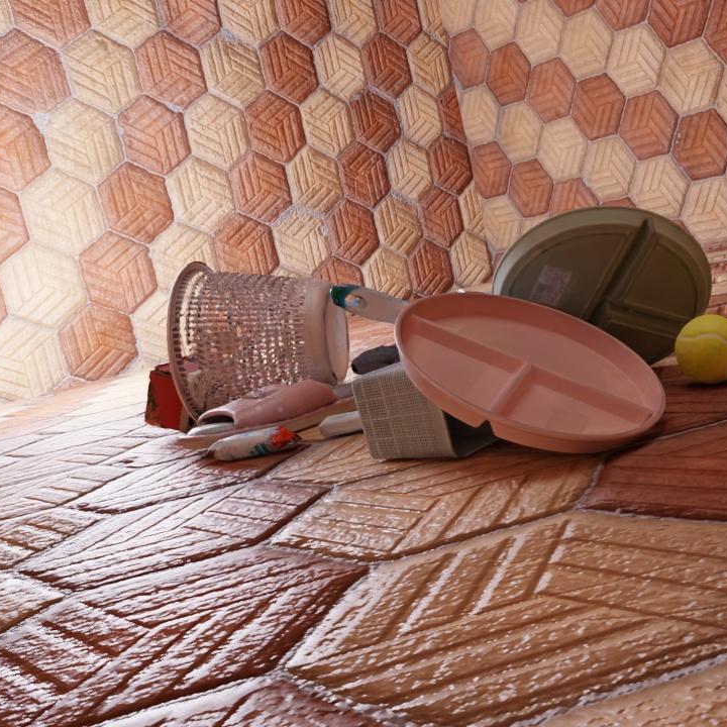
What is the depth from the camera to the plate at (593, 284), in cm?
95.9
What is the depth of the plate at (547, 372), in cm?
76.3
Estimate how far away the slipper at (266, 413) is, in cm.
113.5
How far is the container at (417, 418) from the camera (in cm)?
83.4
